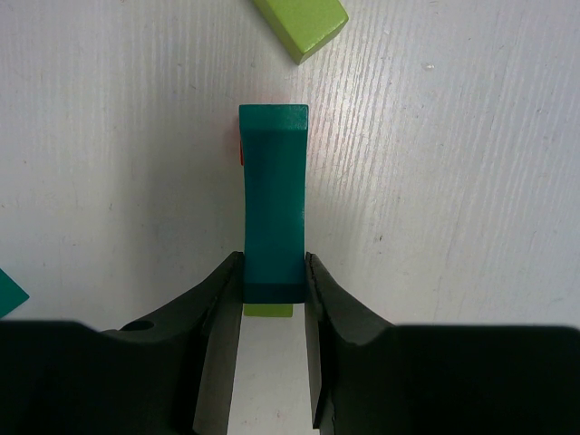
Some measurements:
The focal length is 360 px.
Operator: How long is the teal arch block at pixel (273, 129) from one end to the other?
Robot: 75 millimetres
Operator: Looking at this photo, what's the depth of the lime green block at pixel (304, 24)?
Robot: 144 millimetres
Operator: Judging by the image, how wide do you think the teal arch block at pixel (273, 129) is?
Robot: 23 millimetres
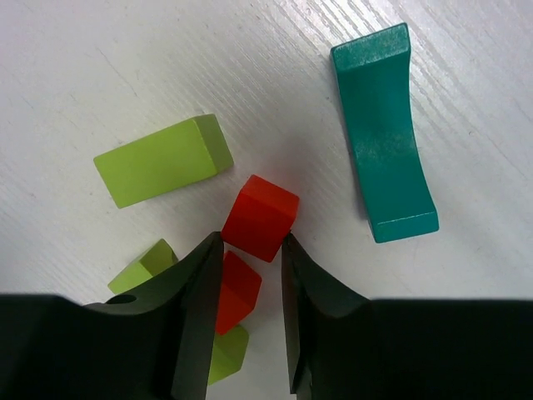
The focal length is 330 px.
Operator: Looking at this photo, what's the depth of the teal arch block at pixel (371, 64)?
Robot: 109 millimetres
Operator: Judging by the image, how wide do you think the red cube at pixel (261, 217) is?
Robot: 25 millimetres
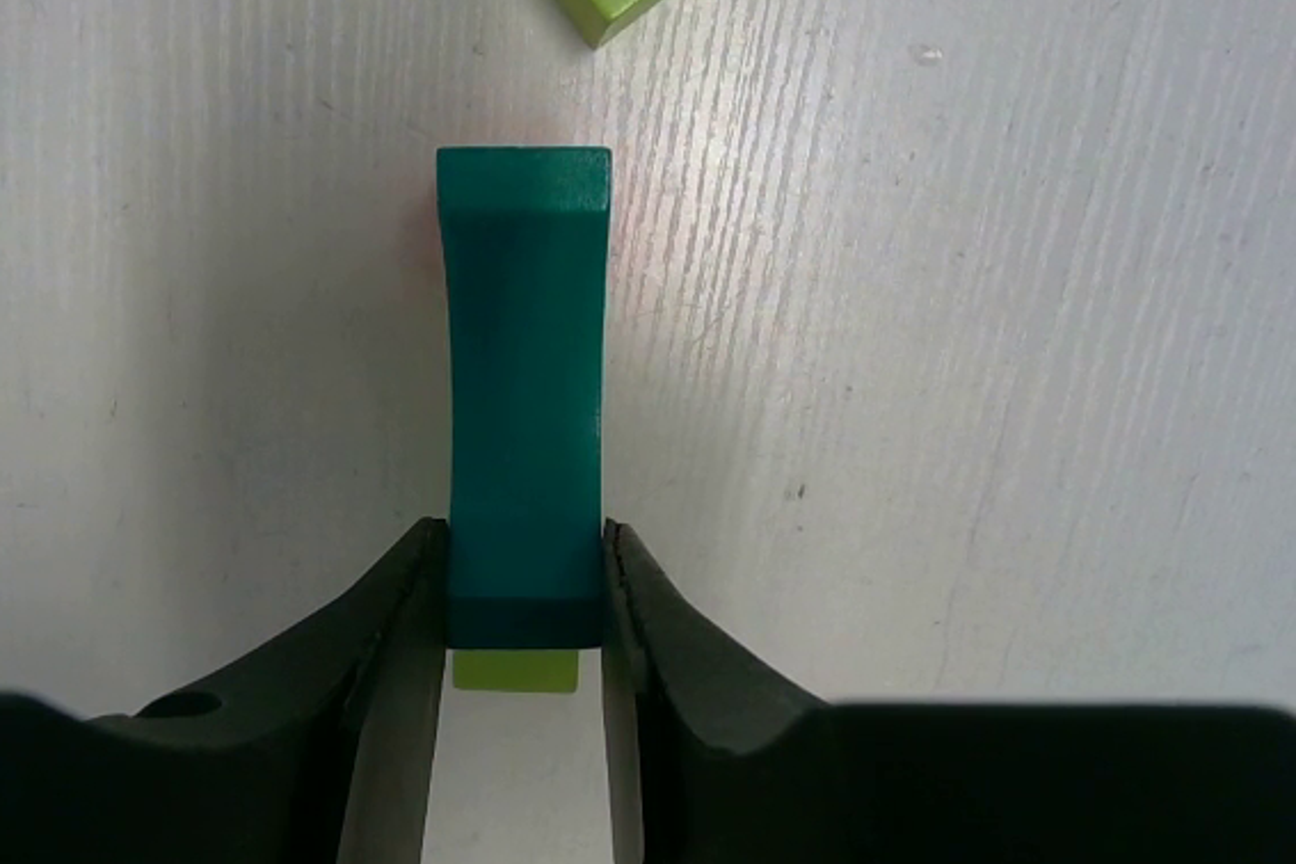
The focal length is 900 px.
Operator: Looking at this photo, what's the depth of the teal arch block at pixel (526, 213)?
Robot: 131 millimetres
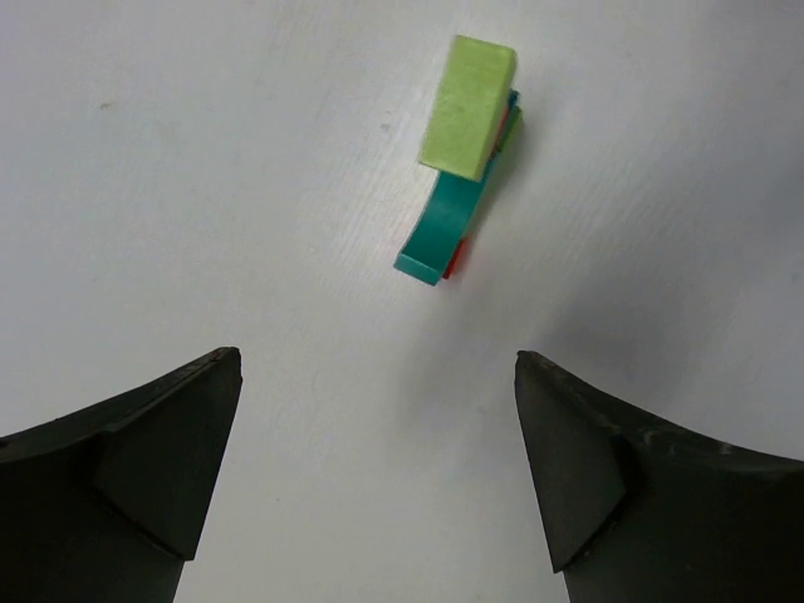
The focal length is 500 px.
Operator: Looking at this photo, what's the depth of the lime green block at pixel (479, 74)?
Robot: 190 millimetres
